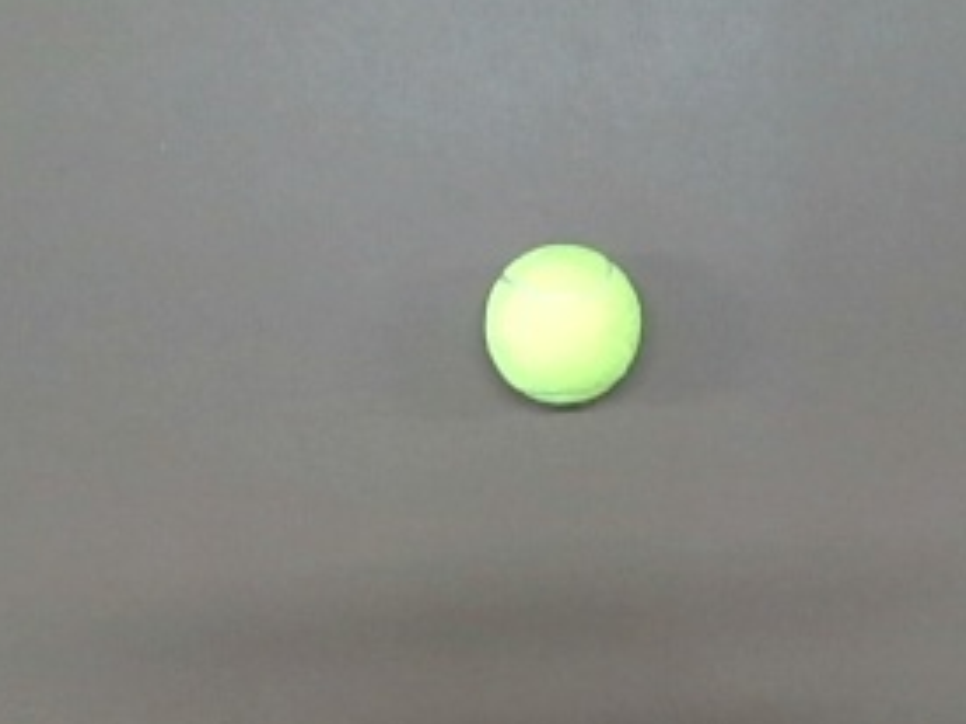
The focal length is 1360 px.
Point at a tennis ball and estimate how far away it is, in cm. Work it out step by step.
Position in the image: (565, 323)
Edges: (563, 246), (563, 407)
Apparent span = 407 − 246 = 161 px
Physical span ≈ 6.7 cm
Depth = focal length × physical span / apparent span = 1360 × 6.7 / 161 = 56.6 cm
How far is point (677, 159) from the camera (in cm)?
58.1
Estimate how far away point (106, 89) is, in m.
0.582
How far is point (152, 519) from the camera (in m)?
0.609
